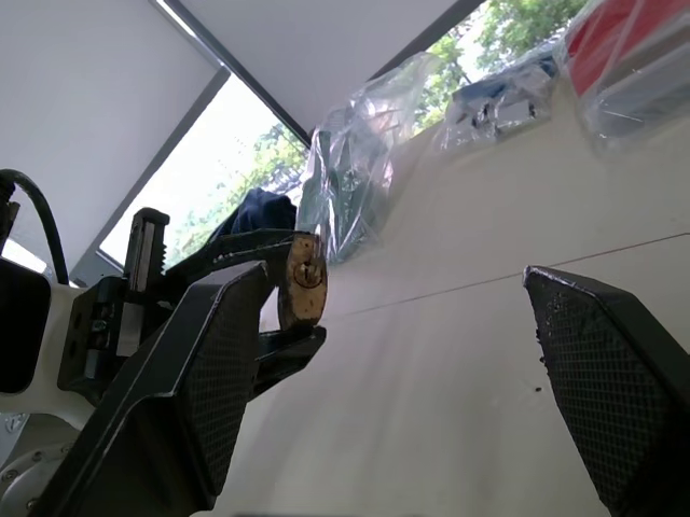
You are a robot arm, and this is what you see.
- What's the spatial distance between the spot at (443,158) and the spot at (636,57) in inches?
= 9.7
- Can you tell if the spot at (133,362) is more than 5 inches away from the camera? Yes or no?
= no
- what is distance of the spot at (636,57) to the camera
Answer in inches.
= 10.5
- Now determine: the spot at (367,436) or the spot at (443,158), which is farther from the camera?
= spot at (443,158)
